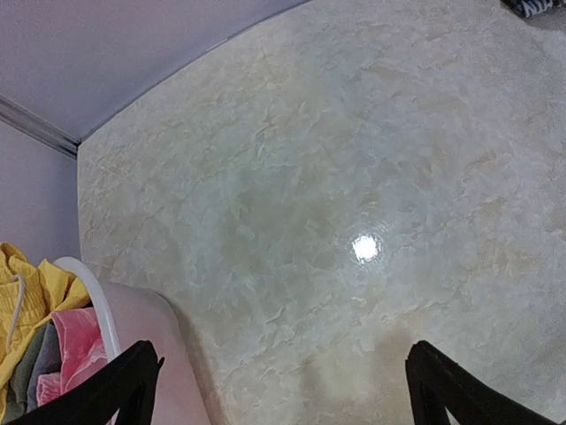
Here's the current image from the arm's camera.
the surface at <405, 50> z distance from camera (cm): 35
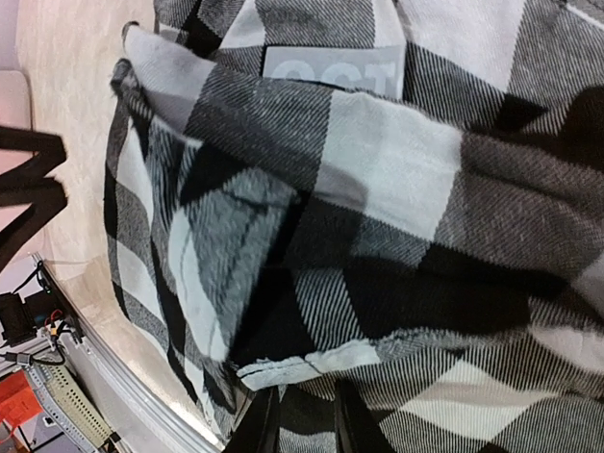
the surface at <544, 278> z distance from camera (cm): 6
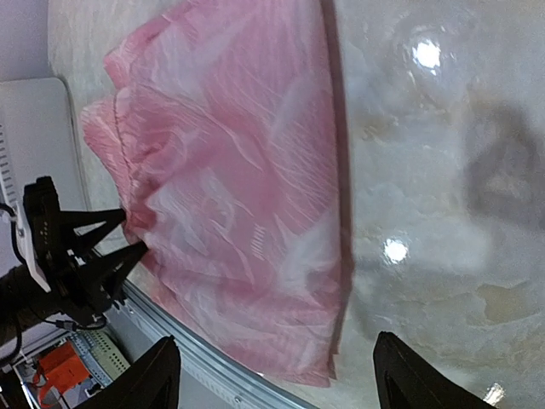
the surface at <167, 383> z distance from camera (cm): 8
